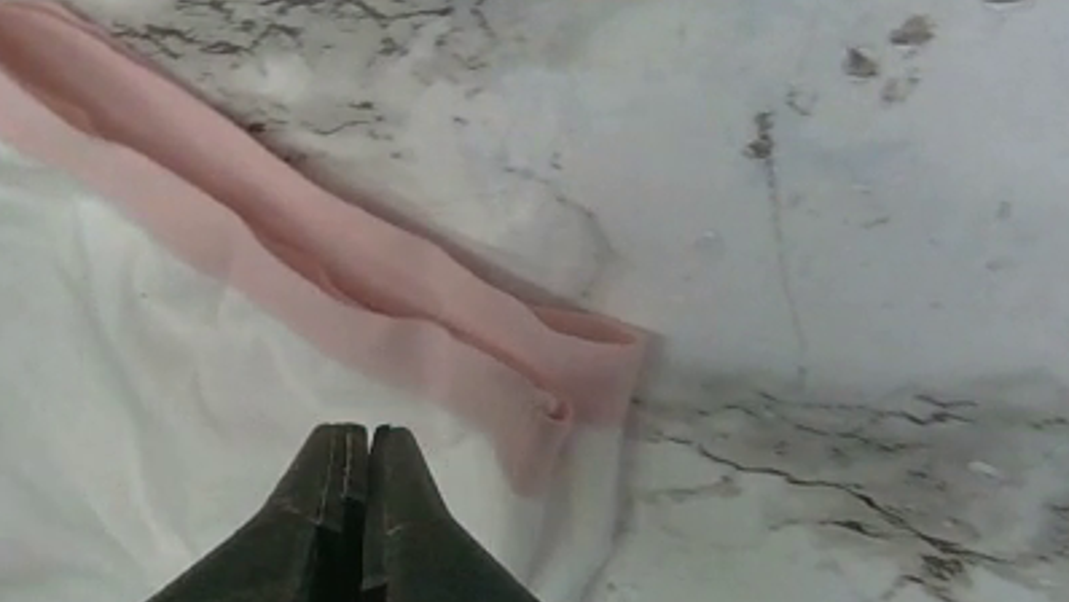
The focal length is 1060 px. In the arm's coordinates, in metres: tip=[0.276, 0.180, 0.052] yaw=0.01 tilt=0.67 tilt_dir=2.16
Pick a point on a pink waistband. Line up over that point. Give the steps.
Pink waistband: at (372, 291)
Going straight down, the gripper lands at: (459, 366)
Error right in the picture ≈ -0.017 m
Error up in the picture ≈ 0.011 m
Picture right, in the arm's axes = (cos(yaw), sin(yaw)) = (cos(0.01), sin(0.01)) = (1.000, 0.010)
Picture up, in the arm's axes = (-sin(yaw), cos(yaw)) = (-0.010, 1.000)
Move = error right × picture right + error up × picture up = -0.017 × (1.000, 0.010) + 0.011 × (-0.010, 1.000) = (-0.017, 0.011) m
New position = tip + move = (0.276, 0.180) + (-0.017, 0.011) = (0.259, 0.191) m
Length of the move = √((-0.017)² + 0.011²) = 0.02025 m
Lined up to begin with (within 0.02 m)? 0.02025 ≥ 0.02, so no
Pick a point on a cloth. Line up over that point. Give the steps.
Cloth: at (116, 310)
Going straight down, the gripper lands at: (459, 366)
Error right in the picture ≈ -0.073 m
Error up in the picture ≈ 0.002 m
Picture right, in the arm's axes = (cos(yaw), sin(yaw)) = (cos(0.01), sin(0.01)) = (1.000, 0.010)
Picture up, in the arm's axes = (-sin(yaw), cos(yaw)) = (-0.010, 1.000)
Move = error right × picture right + error up × picture up = -0.073 × (1.000, 0.010) + 0.002 × (-0.010, 1.000) = (-0.073, 0.001) m
New position = tip + move = (0.276, 0.180) + (-0.073, 0.001) = (0.203, 0.181) m
Length of the move = √((-0.073)² + 0.001²) = 0.073 m
Lined up to begin with (within 0.02 m)? 0.073 ≥ 0.02, so no
